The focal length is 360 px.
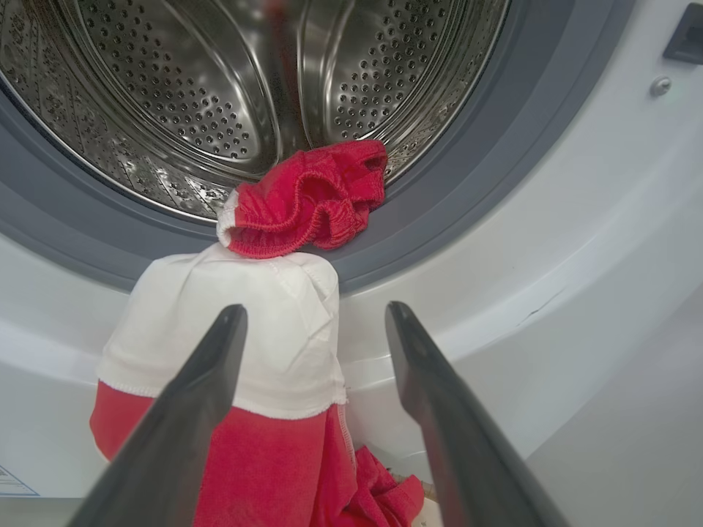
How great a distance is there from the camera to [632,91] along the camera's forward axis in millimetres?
168

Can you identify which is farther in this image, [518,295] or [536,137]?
[518,295]

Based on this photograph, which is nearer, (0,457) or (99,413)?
(99,413)

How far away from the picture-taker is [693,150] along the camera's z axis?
175 millimetres

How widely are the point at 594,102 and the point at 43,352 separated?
349 mm

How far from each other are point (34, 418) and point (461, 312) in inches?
13.10

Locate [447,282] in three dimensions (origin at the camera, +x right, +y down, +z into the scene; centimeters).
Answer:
(6.0, 1.2, 23.3)

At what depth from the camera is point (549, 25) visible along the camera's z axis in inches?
5.71

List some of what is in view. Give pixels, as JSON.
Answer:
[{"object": "grey rubber ring", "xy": [455, 189]}, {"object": "perforated steel drum", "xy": [176, 88]}]

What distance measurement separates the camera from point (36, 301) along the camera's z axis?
0.20m

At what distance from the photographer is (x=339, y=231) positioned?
207mm

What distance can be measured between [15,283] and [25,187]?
0.06 m

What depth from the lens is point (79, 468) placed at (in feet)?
1.03

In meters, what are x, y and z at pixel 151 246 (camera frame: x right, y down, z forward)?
(-0.129, -0.011, 0.218)

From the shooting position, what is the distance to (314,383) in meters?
0.20

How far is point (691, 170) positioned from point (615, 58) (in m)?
0.07

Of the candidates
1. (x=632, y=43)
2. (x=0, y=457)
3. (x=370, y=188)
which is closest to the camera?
(x=632, y=43)

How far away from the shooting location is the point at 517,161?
18.4 cm
